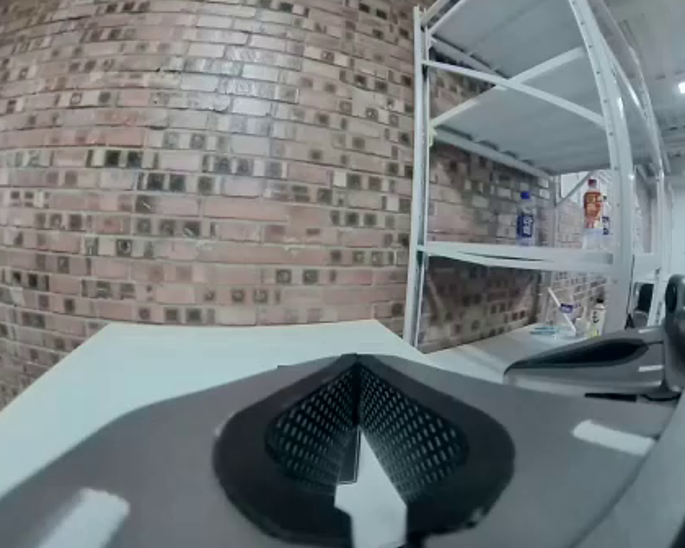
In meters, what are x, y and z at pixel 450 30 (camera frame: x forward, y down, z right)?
(0.643, -0.968, 0.427)

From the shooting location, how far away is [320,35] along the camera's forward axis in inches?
24.12

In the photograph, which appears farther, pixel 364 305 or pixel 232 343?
pixel 364 305

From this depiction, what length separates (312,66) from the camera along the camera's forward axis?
0.629 meters

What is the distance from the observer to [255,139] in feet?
2.043

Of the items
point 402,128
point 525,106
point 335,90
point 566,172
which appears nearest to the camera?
point 525,106

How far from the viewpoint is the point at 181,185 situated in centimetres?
58.2

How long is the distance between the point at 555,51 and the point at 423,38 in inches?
24.22

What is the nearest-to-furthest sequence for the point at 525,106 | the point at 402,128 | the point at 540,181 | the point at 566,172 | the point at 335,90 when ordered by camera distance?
the point at 525,106 → the point at 335,90 → the point at 402,128 → the point at 566,172 → the point at 540,181

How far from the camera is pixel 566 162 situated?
848 millimetres

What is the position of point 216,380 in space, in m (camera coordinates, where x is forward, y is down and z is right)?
(0.435, 0.206, -0.238)

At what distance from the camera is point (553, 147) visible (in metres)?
0.728

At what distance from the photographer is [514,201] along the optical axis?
3.403 feet

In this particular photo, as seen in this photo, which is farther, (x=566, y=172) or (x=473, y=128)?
(x=566, y=172)

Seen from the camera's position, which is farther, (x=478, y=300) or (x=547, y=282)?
(x=547, y=282)

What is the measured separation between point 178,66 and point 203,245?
1.792ft

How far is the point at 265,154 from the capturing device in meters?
0.640

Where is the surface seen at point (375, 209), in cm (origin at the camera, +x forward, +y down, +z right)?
(78.3, -21.1, 10.9)

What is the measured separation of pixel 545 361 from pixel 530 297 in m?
1.409

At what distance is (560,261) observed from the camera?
36.7 cm

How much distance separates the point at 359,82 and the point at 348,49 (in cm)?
13.9

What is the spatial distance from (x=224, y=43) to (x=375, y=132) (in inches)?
22.80

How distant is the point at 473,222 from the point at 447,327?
0.456 metres
